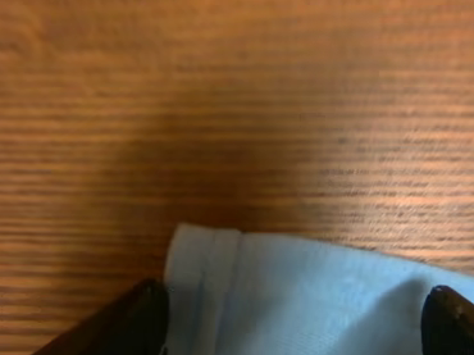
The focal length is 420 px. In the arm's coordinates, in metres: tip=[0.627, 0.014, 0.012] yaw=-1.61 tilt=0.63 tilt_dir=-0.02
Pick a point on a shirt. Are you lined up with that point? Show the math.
Shirt: pixel (270, 306)
Where the gripper would land if it went straight down: (295, 296)
Offset right in the picture ≈ -0.006 m
Offset up in the picture ≈ -0.002 m
Picture right, in the arm's axes = (cos(yaw), sin(yaw)) = (cos(-1.61), sin(-1.61)) = (-0.039, -0.999)
Picture up, in the arm's axes = (-sin(yaw), cos(yaw)) = (0.999, -0.039)
Move = offset right × picture right + offset up × picture up = -0.006 × (-0.039, -0.999) + (-0.002) × (0.999, -0.039) = (-0.002, 0.006) m
New position = tip + move = (0.627, 0.014) + (-0.002, 0.006) = (0.625, 0.020) m
Distance to move = √((-0.002)² + 0.006²) = 0.006 m
Lined up (within 0.02 m)? 0.006 < 0.02, so yes
